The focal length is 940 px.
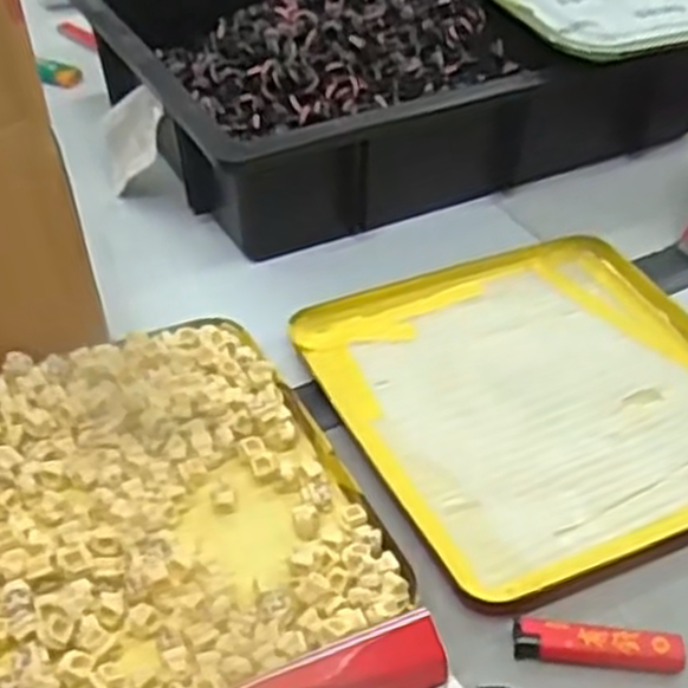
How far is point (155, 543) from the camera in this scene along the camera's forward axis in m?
0.457

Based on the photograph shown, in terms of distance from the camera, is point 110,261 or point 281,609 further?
point 110,261

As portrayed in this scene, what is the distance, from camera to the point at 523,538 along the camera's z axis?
476mm

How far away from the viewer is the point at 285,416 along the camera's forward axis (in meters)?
0.516

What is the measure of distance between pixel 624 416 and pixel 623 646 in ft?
0.538

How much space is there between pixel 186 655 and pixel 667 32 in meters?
0.560

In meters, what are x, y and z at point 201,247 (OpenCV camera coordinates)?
(-0.097, -0.063, 0.673)

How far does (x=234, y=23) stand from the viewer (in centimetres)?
76.6

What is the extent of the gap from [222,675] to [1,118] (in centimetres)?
30.0

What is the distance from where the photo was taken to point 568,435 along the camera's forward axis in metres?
0.536

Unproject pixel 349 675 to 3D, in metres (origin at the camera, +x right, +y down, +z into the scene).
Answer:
(0.002, 0.143, 0.393)

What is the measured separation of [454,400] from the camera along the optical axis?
0.555m

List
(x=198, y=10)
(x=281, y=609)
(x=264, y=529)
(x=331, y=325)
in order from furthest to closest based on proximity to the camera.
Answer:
(x=198, y=10) → (x=331, y=325) → (x=264, y=529) → (x=281, y=609)

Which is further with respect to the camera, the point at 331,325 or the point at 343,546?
the point at 331,325

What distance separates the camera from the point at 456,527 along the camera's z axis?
0.479m

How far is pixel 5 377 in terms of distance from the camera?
0.521 m

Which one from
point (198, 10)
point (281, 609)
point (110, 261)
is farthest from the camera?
point (198, 10)

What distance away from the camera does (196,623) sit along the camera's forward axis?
42.2 centimetres

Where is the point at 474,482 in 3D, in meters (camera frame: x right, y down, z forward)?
(0.071, 0.076, 0.506)

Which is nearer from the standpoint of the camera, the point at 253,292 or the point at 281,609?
the point at 281,609

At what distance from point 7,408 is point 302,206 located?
237 millimetres

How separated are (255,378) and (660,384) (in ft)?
0.791

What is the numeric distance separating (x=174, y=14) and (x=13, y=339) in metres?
0.355
